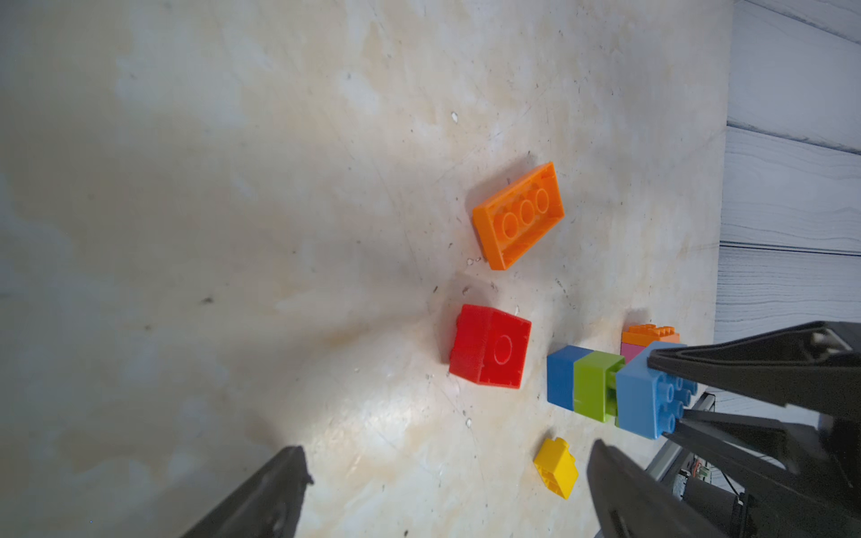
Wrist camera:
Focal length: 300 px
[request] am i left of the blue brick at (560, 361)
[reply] Yep
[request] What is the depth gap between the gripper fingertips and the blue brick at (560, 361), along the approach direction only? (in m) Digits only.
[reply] 0.092
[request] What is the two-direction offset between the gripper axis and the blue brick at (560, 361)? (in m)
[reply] 0.078 to the right, 0.042 down
